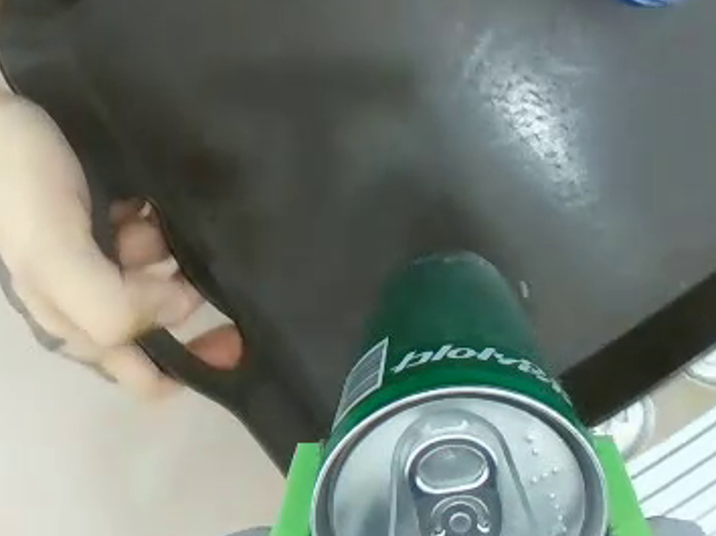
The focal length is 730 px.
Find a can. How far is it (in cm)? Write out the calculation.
Position in the image: (460, 490)
Opposite edges: (312, 522), (562, 393)
Span in pixels = √((562 - 312)² + (522 - 393)²) = 281 px
Real span ≈ 4.5 cm
Depth = focal length · real span / span in pixels = 730 · 4.5 / 281 = 11.7 cm
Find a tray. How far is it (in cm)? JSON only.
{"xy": [326, 35], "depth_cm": 28.2}
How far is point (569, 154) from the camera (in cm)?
28.4
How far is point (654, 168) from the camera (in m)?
0.282
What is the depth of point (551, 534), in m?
0.107
